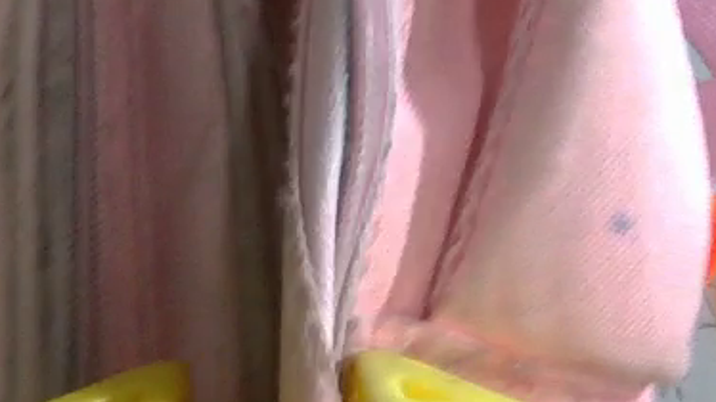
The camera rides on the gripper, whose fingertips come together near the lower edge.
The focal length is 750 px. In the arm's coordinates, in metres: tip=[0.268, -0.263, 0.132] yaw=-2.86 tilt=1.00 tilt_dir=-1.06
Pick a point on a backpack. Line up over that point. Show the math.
Backpack: at (215, 18)
Spot straight below the gripper: (271, 396)
Offset right in the image ≈ -0.006 m
Offset up in the image ≈ 0.057 m
Image right, in the arm's axes = (cos(yaw), sin(yaw)) = (cos(-2.86), sin(-2.86)) = (-0.961, -0.278)
Image up, in the arm's axes = (-sin(yaw), cos(yaw)) = (0.278, -0.961)
Move = offset right × image right + offset up × image up = -0.006 × (-0.961, -0.278) + 0.057 × (0.278, -0.961) = (0.022, -0.053) m
Goal = tip + move = (0.268, -0.263) + (0.022, -0.053) = (0.290, -0.316) m
Distance to move = √(0.022² + (-0.053)²) = 0.057 m
Lined up already (within 0.02 m)? 0.057 ≥ 0.02, so no
